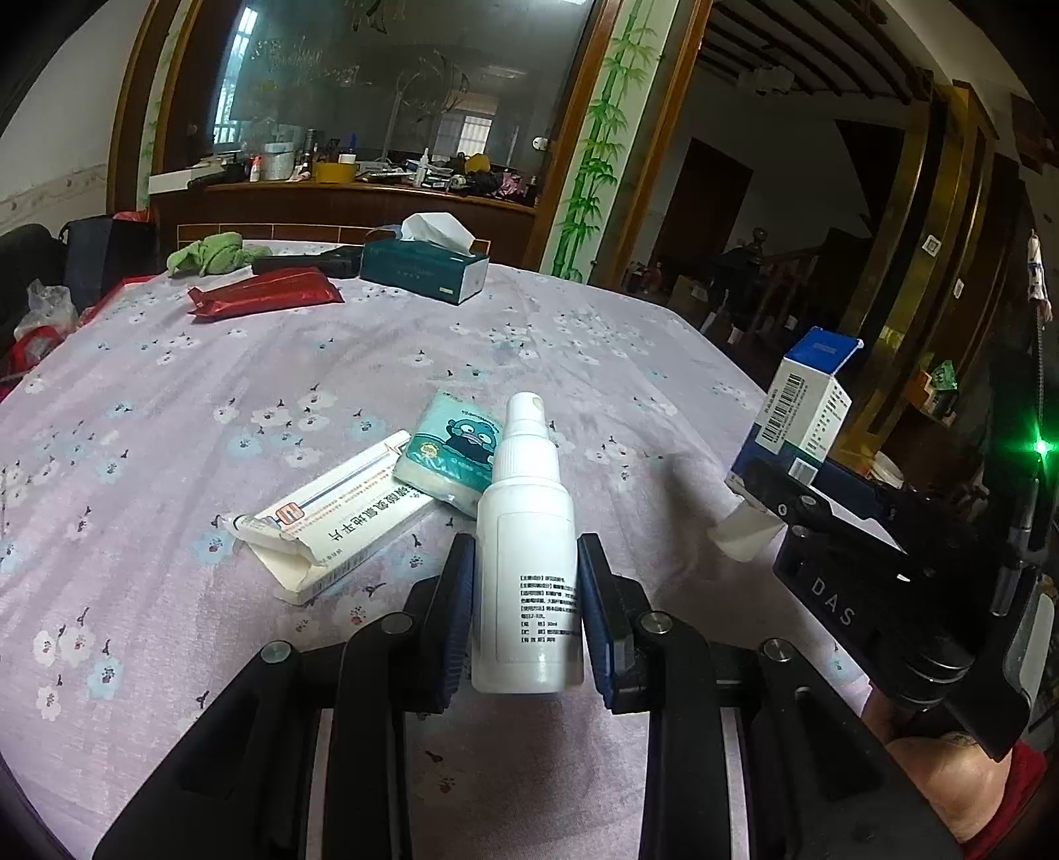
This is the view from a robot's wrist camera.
**Question:** Moving the teal tissue pack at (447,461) and the white bottle at (527,619) only sideways so that one eclipses the other as seen from the camera, which gets eclipsed, the teal tissue pack or the white bottle at (527,619)?
**Answer:** the teal tissue pack

**Question:** Suppose scene points in front of the lens get negative z values. Which object's z is the minimum of the two, the teal tissue pack or the white bottle at (527,619)?
**Answer:** the teal tissue pack

